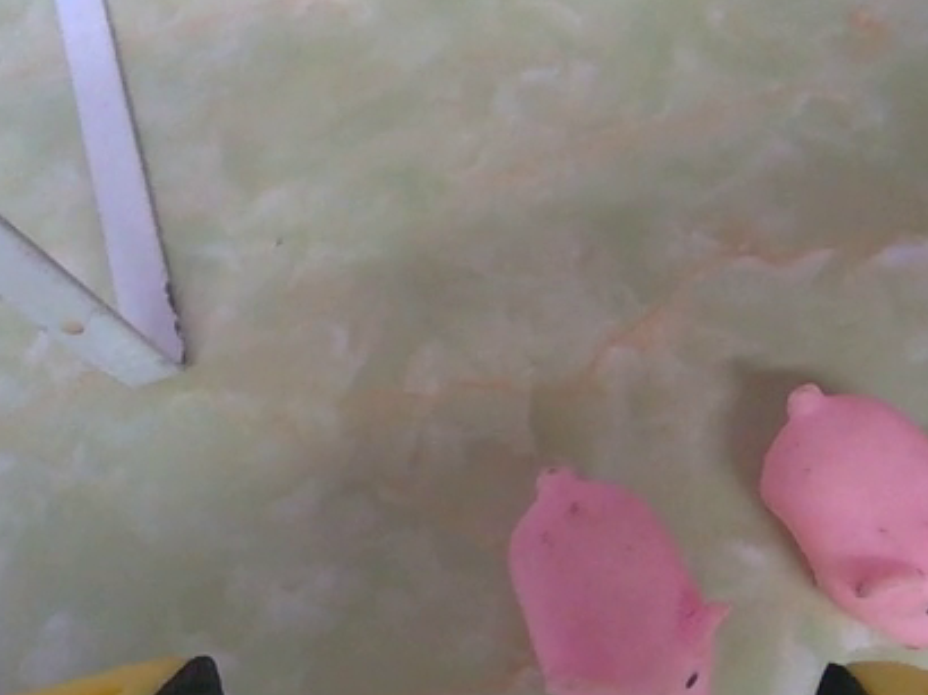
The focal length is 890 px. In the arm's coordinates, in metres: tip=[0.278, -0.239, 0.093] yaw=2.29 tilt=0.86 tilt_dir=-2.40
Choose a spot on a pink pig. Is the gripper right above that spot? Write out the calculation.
Pink pig: at (619, 619)
Spot straight below the gripper: (533, 667)
Gap right in the picture ≈ 0.014 m
Gap up in the picture ≈ 0.007 m
Picture right, in the arm's axes = (cos(yaw), sin(yaw)) = (cos(2.29), sin(2.29)) = (-0.659, 0.752)
Picture up, in the arm's axes = (-sin(yaw), cos(yaw)) = (-0.752, -0.659)
Move = gap right × picture right + gap up × picture up = 0.014 × (-0.659, 0.752) + 0.007 × (-0.752, -0.659) = (-0.014, 0.006) m
New position = tip + move = (0.278, -0.239) + (-0.014, 0.006) = (0.264, -0.233) m
Length of the move = √((-0.014)² + 0.006²) = 0.015 m
Lined up (within 0.02 m)? 0.015 < 0.02, so yes
